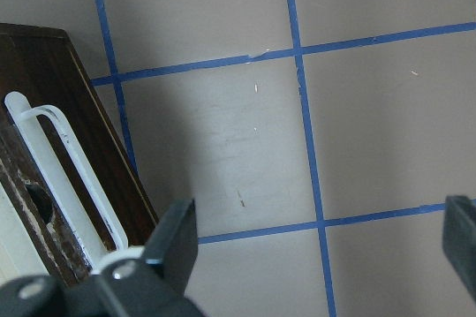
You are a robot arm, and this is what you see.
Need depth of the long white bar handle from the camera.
about 36.8 cm
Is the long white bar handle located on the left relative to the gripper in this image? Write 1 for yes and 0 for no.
1
